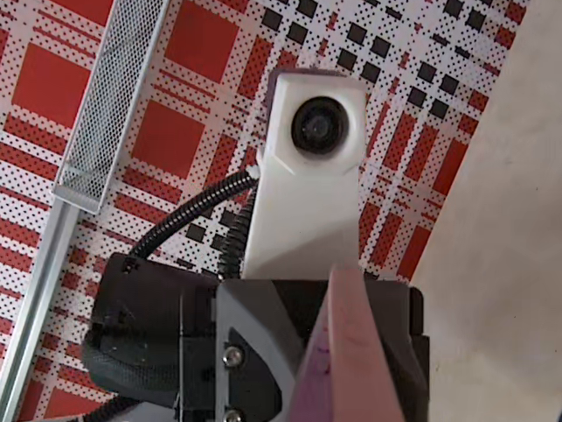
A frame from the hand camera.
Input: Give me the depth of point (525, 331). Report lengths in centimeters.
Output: 47.5 cm
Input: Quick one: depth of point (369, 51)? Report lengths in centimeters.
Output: 76.6 cm
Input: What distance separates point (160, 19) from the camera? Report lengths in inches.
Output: 27.1 in
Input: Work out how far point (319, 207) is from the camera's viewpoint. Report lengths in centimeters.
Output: 23.1 cm
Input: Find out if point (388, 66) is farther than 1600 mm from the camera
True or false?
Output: false
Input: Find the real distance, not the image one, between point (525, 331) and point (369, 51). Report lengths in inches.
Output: 16.2 in
